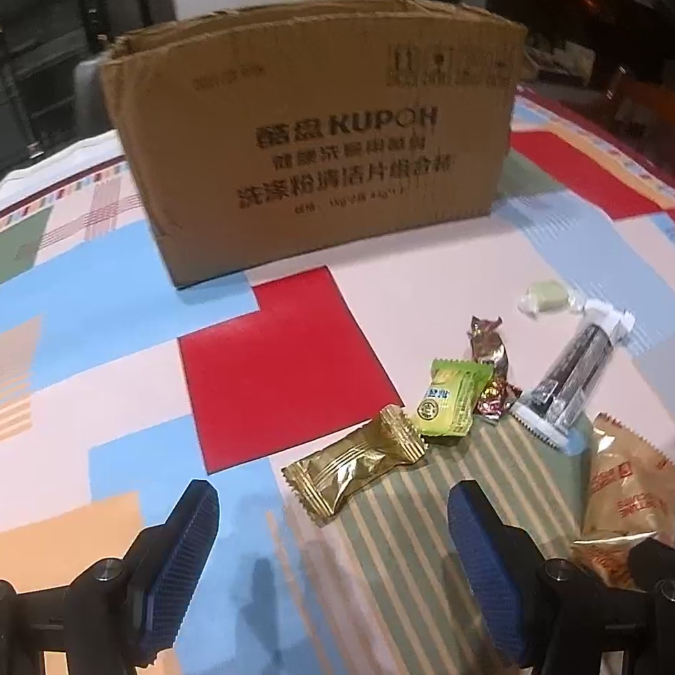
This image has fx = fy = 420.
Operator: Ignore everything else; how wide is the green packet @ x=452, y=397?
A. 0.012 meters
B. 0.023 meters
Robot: B
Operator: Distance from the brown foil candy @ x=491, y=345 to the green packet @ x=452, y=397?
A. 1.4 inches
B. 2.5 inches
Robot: A
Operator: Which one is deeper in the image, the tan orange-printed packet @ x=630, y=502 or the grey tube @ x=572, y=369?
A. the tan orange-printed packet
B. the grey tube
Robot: B
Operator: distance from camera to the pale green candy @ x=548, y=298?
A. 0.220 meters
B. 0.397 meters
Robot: A
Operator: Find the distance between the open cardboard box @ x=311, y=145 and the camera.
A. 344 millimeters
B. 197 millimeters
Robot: B
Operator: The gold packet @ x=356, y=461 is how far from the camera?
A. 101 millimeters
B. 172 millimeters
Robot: B
